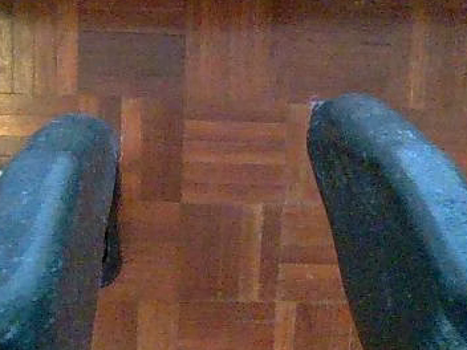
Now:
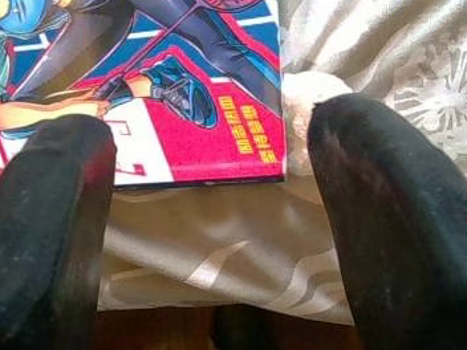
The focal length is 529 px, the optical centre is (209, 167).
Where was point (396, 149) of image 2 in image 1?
on the gripper
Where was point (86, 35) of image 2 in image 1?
out of view
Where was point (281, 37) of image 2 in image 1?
out of view
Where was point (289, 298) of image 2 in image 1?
out of view
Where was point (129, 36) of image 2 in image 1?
out of view
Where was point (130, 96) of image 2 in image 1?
out of view
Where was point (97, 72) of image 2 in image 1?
out of view
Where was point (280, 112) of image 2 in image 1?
out of view
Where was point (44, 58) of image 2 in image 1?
out of view
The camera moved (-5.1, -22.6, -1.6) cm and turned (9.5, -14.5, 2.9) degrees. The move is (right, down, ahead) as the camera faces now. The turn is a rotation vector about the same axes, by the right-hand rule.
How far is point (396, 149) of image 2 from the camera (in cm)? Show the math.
Match in image 1: it moves with the camera, so can't triangulate
Estimated depth ≈ 7.2 cm
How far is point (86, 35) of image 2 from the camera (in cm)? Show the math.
Match in image 1: out of view, so can't triangulate
Estimated depth ≈ 27.0 cm
